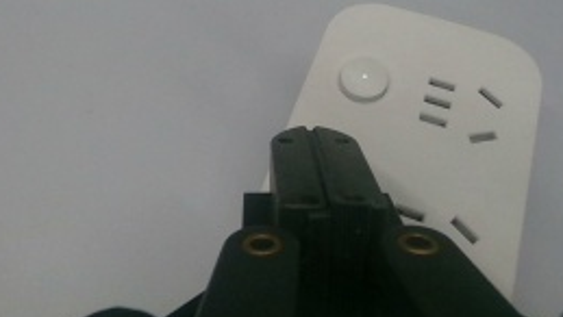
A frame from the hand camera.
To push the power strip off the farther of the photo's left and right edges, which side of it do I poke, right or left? right
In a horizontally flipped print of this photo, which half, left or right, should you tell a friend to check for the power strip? left
